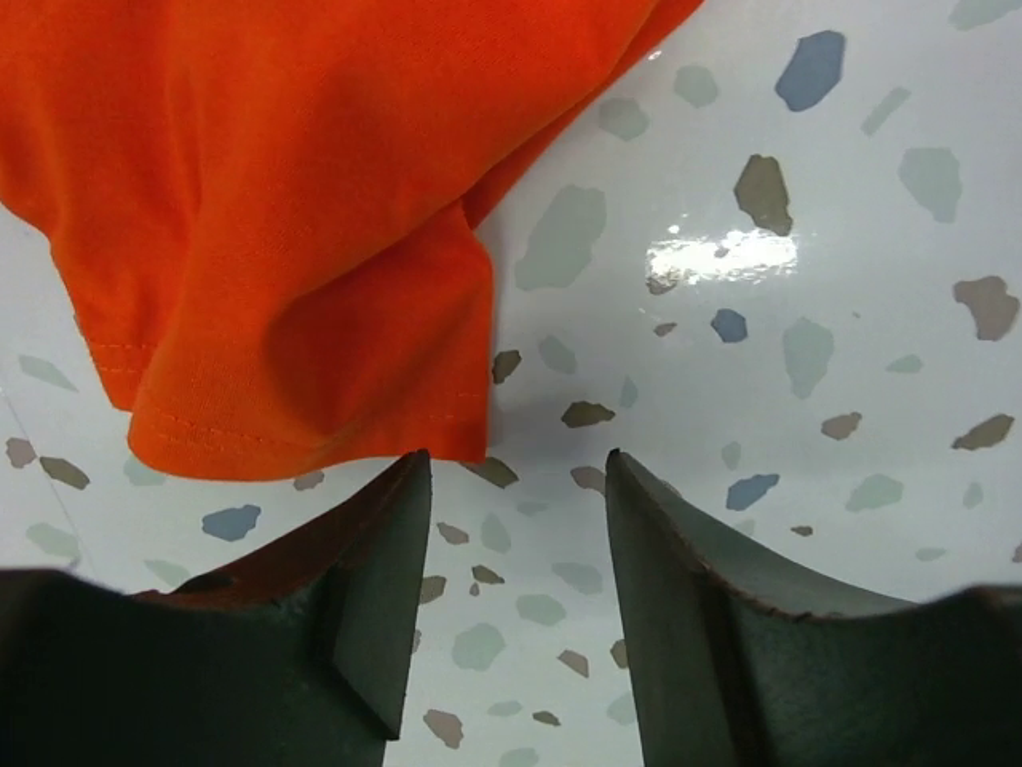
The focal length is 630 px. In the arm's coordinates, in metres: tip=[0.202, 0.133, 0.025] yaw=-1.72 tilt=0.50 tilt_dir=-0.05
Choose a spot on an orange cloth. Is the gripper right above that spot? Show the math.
Orange cloth: at (257, 182)
Where the gripper would land: (522, 434)
Offset right in the picture ~ -0.043 m
Offset up in the picture ~ 0.065 m
Picture right, in the arm's axes = (cos(yaw), sin(yaw)) = (cos(-1.72), sin(-1.72)) = (-0.149, -0.989)
Picture up, in the arm's axes = (-sin(yaw), cos(yaw)) = (0.989, -0.149)
Move = offset right * picture right + offset up * picture up = -0.043 * (-0.149, -0.989) + 0.065 * (0.989, -0.149) = (0.071, 0.033) m
New position = tip + move = (0.202, 0.133) + (0.071, 0.033) = (0.273, 0.166) m
Distance to move = sqrt(0.071**2 + 0.033**2) = 0.078 m
Lined up (within 0.02 m)? 0.078 >= 0.02, so no
